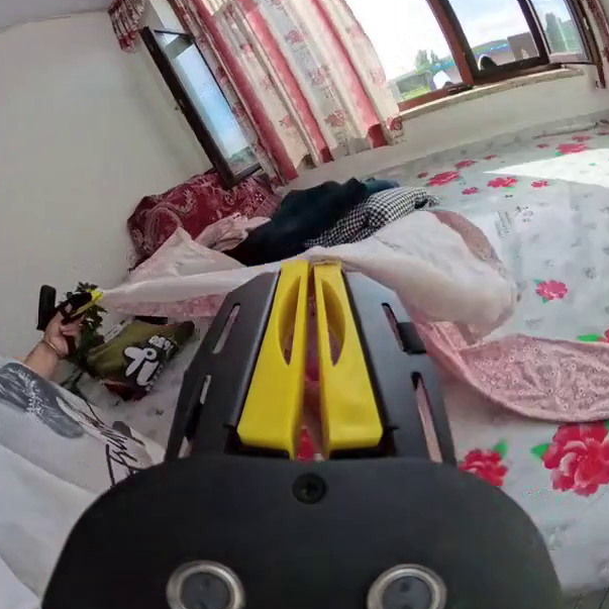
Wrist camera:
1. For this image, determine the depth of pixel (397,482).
roughly 0.05 metres
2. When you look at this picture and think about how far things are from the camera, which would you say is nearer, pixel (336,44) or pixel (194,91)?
pixel (336,44)
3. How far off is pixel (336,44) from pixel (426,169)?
roughly 0.93 metres
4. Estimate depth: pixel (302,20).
roughly 1.12 metres
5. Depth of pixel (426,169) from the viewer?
roughly 1.44 metres
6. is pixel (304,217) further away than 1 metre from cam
no
